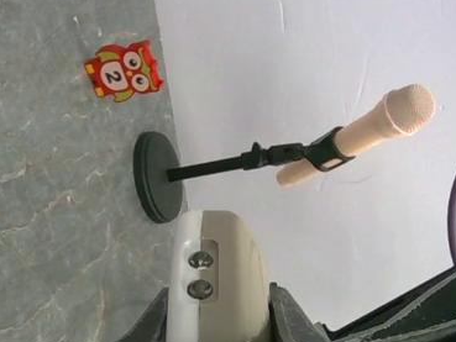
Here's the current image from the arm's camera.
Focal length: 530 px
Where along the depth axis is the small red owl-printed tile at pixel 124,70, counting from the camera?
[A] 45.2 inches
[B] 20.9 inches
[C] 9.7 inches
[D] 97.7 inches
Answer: B
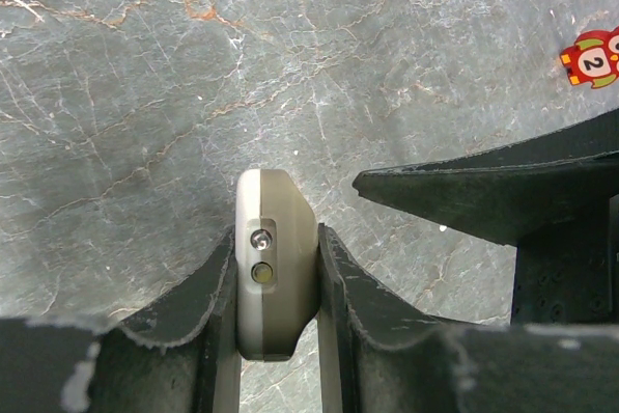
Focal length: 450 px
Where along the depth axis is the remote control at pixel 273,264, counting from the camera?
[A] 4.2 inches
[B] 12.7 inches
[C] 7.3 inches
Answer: A
